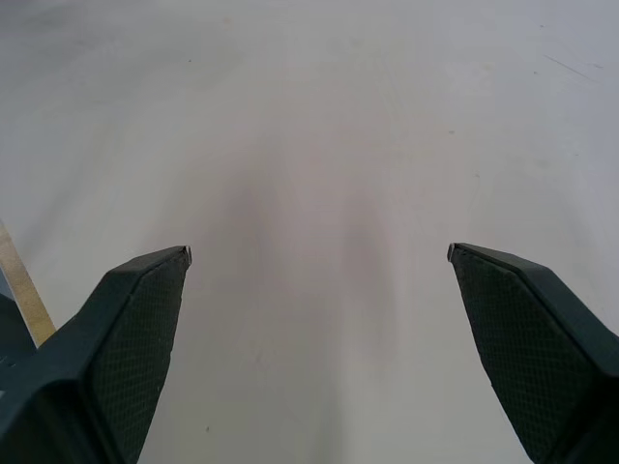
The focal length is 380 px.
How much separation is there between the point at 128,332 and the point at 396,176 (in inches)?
6.13

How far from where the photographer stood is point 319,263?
0.16m

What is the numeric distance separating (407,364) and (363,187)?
0.09 m

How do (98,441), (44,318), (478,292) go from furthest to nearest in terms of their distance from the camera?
(44,318) > (478,292) > (98,441)

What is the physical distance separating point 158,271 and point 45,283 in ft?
0.30

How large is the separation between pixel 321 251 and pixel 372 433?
2.79 inches

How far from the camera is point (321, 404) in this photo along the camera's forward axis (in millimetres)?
122

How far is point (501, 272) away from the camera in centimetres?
7.8

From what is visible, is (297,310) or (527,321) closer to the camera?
(527,321)

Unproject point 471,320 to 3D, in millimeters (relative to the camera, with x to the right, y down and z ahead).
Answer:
(41, 22, 93)

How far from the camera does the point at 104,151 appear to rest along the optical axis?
18.9 cm

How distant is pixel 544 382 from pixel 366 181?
13.5cm

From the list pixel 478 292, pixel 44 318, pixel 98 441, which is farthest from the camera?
pixel 44 318

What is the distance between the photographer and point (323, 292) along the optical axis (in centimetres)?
14.8

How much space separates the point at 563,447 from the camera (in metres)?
0.06

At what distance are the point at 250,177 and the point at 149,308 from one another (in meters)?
0.12

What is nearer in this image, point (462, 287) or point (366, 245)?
point (462, 287)

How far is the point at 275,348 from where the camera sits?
131 millimetres

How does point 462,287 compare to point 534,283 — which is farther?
point 462,287

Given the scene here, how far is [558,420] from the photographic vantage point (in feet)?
0.20

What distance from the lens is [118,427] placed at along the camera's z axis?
0.206 feet

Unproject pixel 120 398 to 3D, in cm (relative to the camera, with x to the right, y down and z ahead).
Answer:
(-3.1, 2.8, 6.3)

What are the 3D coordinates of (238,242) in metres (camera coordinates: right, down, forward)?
(-0.027, 0.004, 0.159)
